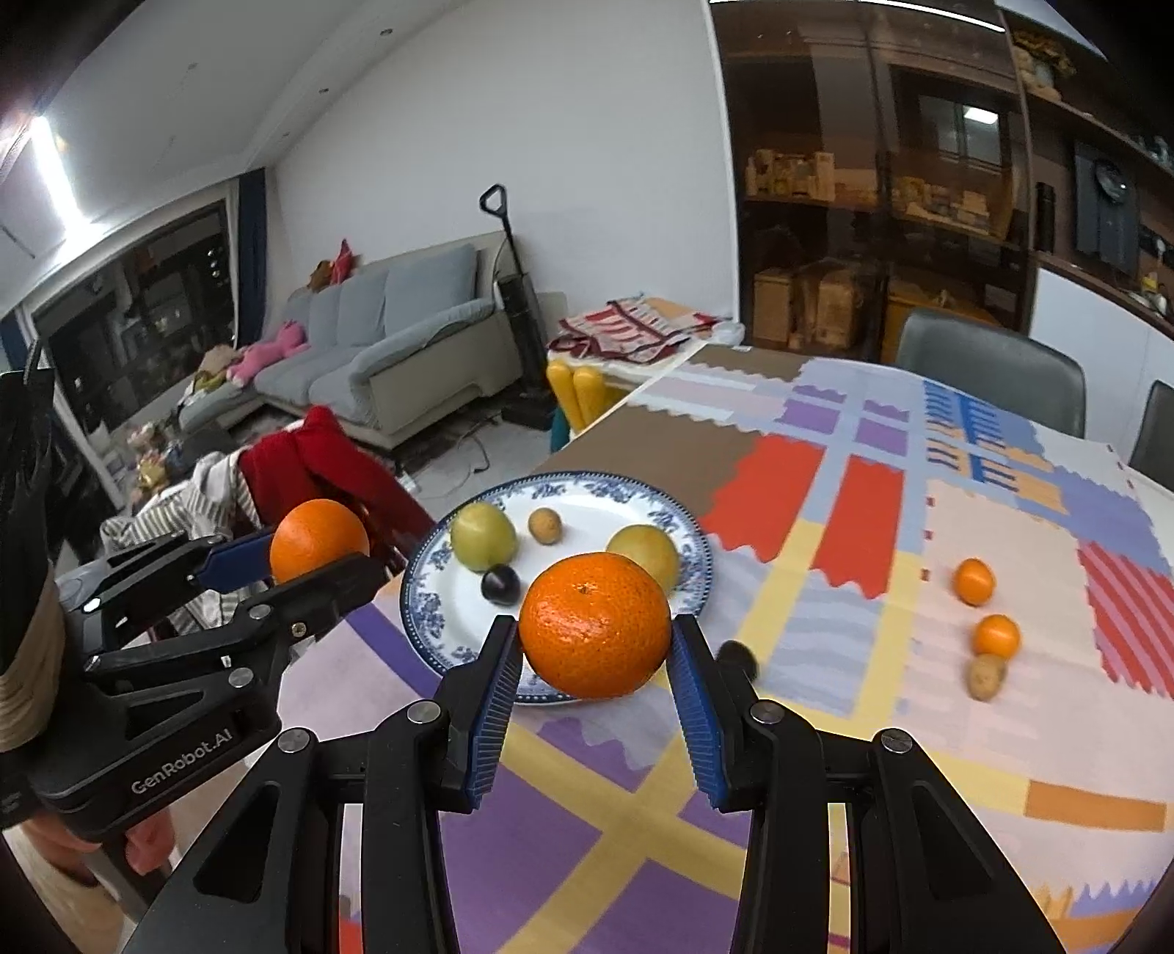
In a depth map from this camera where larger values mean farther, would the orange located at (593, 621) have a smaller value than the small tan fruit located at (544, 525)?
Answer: yes
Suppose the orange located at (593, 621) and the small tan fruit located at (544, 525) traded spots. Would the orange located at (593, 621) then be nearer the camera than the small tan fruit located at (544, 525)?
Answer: no
